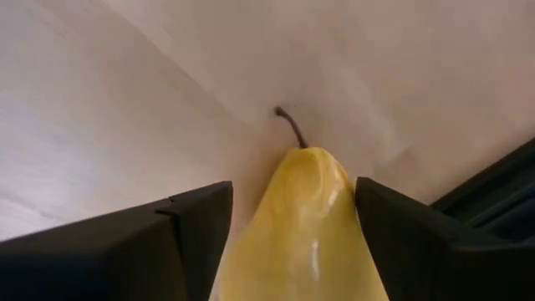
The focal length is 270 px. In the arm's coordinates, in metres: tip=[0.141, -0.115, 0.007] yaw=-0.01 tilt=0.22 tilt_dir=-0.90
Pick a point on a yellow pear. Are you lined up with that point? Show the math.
Yellow pear: at (305, 226)
Spot straight below the gripper: (292, 197)
Offset right in the picture ≈ 0.003 m
Offset up in the picture ≈ -0.005 m
Picture right, in the arm's axes = (cos(yaw), sin(yaw)) = (cos(-0.01), sin(-0.01)) = (1.000, -0.010)
Picture up, in the arm's axes = (-sin(yaw), cos(yaw)) = (0.010, 1.000)
Move = offset right × picture right + offset up × picture up = 0.003 × (1.000, -0.010) + (-0.005) × (0.010, 1.000) = (0.003, -0.005) m
Goal = tip + move = (0.141, -0.115) + (0.003, -0.005) = (0.144, -0.120) m
Length of the move = √(0.003² + (-0.005)²) = 0.006 m
Lined up (within 0.02 m)? 0.006 < 0.02, so yes
